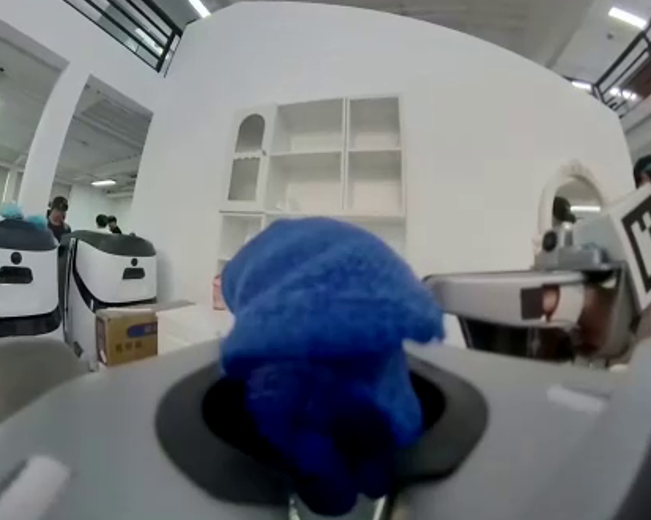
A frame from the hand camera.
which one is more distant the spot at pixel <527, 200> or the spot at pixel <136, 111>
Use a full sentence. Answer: Looking at the spot at pixel <527, 200> and the spot at pixel <136, 111>, the one further back is the spot at pixel <136, 111>.
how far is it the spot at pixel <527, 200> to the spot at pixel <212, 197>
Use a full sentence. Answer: Taking depth into account, the spot at pixel <527, 200> and the spot at pixel <212, 197> are 2.005 m apart.
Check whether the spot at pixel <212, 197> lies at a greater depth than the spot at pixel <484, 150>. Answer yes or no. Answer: yes
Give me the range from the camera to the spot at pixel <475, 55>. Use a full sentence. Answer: From the lens, the spot at pixel <475, 55> is about 1.095 m away.
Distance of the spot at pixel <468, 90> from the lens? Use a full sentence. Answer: From the viewpoint of this photo, the spot at pixel <468, 90> is 1.123 m away.
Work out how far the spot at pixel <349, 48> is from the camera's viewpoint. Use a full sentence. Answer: The z-distance from the camera to the spot at pixel <349, 48> is 1.285 m.
